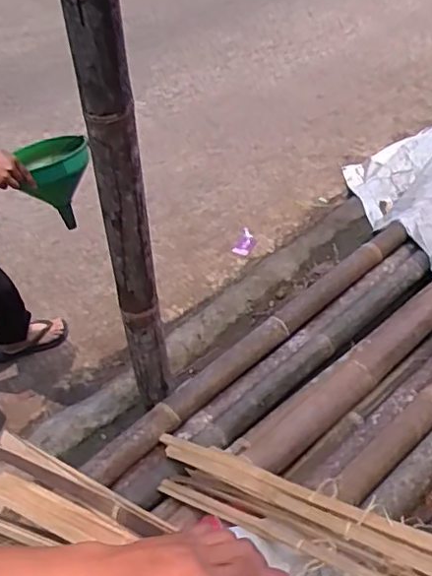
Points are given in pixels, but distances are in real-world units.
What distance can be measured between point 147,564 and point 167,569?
0.019 meters

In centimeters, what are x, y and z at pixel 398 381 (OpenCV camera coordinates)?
(44.5, 22.9, 148.2)

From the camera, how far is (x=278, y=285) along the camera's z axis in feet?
7.426

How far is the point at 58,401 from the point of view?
1929mm

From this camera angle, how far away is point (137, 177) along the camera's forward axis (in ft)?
3.691

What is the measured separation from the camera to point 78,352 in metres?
2.054

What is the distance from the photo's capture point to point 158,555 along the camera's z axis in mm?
520

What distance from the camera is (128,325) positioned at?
54.15 inches

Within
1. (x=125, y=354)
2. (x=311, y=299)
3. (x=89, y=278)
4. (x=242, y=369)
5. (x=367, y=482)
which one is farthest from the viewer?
(x=89, y=278)

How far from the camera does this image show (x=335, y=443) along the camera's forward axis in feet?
4.515

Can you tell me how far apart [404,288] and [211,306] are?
0.658 metres

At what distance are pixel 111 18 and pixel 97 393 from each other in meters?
1.215

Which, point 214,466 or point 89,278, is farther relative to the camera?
point 89,278

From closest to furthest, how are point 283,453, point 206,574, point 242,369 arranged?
point 206,574 < point 283,453 < point 242,369

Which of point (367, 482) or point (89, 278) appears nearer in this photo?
point (367, 482)

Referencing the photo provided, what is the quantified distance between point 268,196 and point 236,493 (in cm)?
180.2

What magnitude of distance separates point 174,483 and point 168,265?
1.249 metres

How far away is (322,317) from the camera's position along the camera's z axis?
5.899 feet

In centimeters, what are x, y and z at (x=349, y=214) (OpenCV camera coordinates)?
(57.0, -31.3, 260.8)

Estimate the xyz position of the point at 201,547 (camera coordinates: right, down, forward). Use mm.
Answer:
(-13, 232, 532)

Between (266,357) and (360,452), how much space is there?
1.485 feet

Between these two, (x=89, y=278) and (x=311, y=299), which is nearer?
(x=311, y=299)

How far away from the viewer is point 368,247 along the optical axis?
6.325 ft
